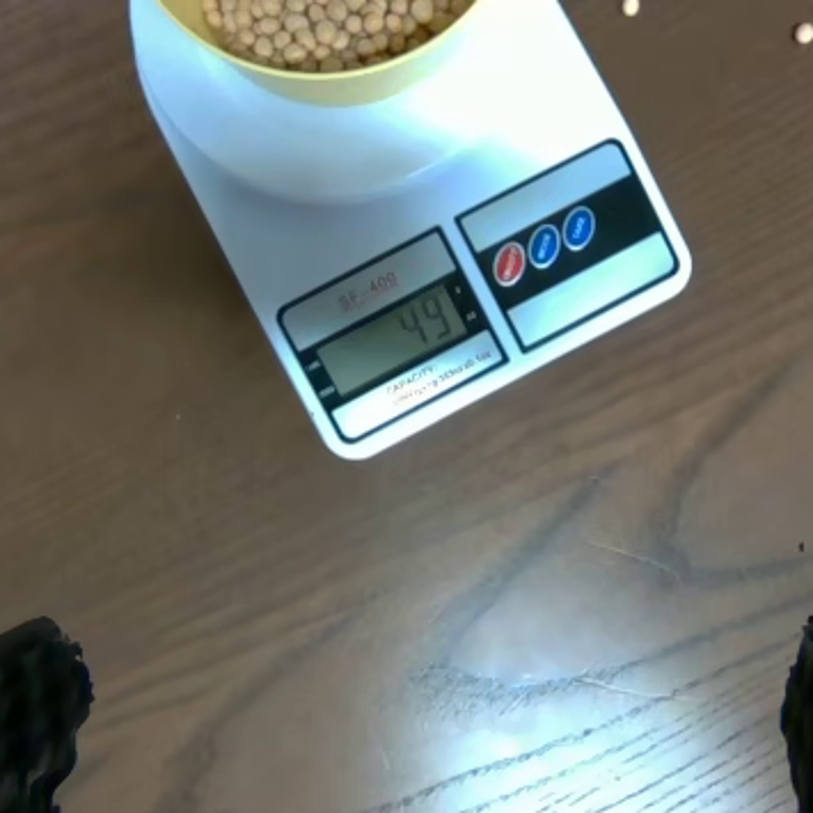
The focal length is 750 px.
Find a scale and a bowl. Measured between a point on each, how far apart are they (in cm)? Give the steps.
Scale: pixel (596, 138), depth ~ 27.1 cm
Bowl: pixel (324, 85), depth ~ 21.8 cm
Gap across the image ~ 9.1 cm
Depth gap = 27.1 - 21.8 = 5.3 cm
Distance = sqrt(gap across the image**2 + depth gap**2) = sqrt(9.1**2 + 5.3**2) = 10.5 cm
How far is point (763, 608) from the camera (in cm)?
28.2
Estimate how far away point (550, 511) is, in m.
0.28
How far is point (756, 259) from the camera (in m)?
0.29
